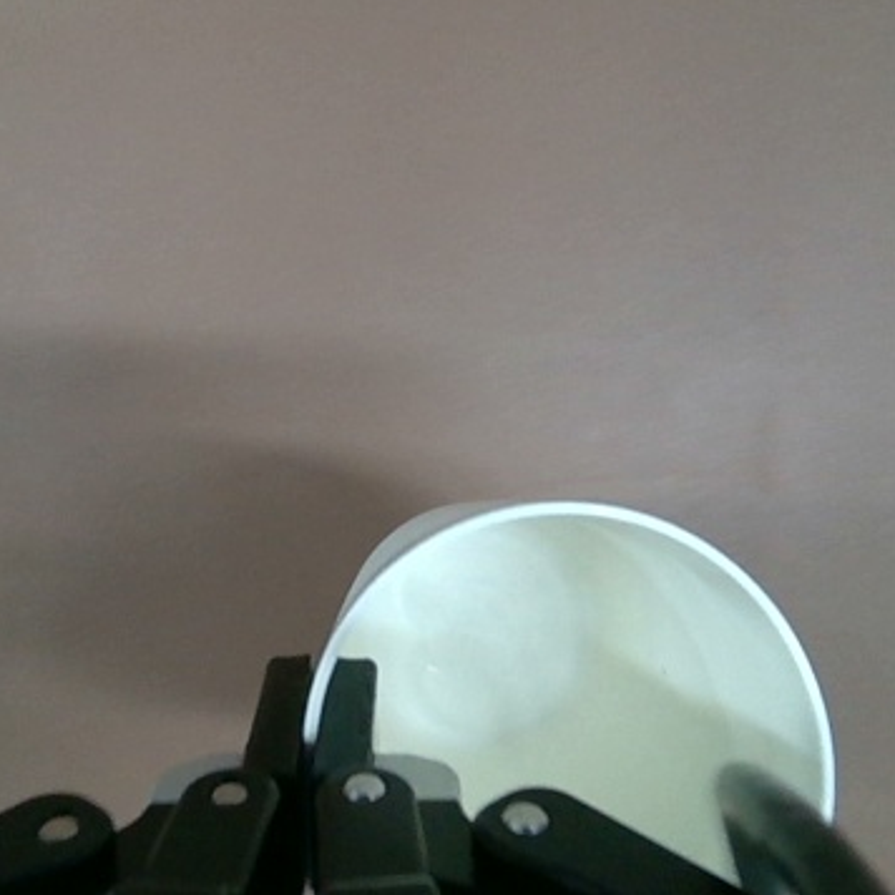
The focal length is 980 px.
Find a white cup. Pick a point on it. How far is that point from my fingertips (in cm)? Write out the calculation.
Where the fingertips would meet: pixel (319, 710), depth ≈ 16.4 cm
White cup: pixel (574, 647), depth ≈ 20.7 cm
Forward = object depth - fingertip depth = 20.7 - 16.4 = 4.3 cm
Right of the fingertips ≈ 5.1 cm
Down from the fingertips ≈ 0.2 cm
Straight-line distance = sqrt(forward^2 + right^2 + down^2) = sqrt(4.3^2 + 5.1^2 + 0.2^2) = 6.7 cm
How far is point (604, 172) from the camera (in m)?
0.29
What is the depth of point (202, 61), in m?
0.29
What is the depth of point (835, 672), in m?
0.28
